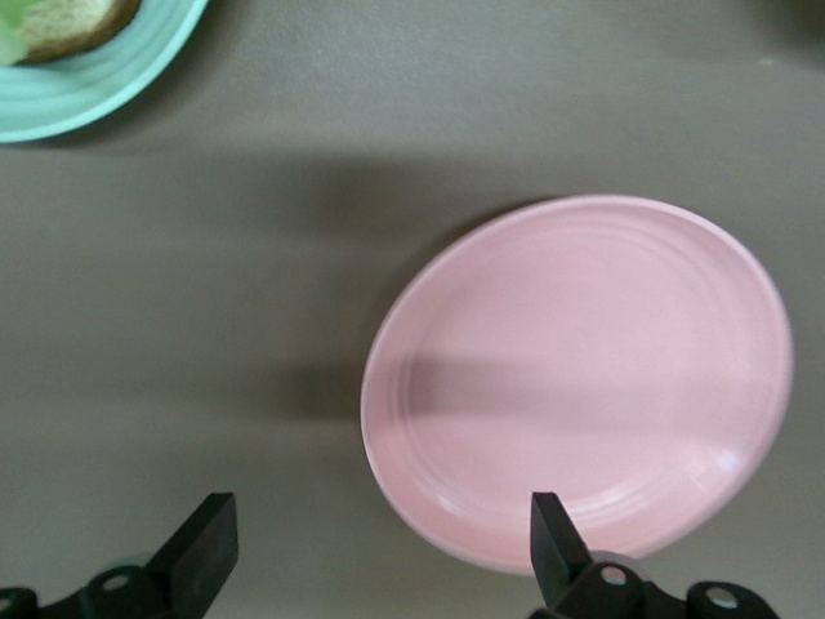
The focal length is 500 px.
[INFO] the pink plate seen at (x=591, y=351) in-plane fingertip correction (mm): right 95 / up 37
[INFO] left-right and up-down from the gripper axis to the blue plate seen at (x=56, y=97) (mm): left 122 / up 140
[INFO] gripper advance to level with the blue plate seen at (x=56, y=97) (mm): 29
[INFO] approach-axis distance from fingertips to the pink plate seen at (x=591, y=351) (mm): 83
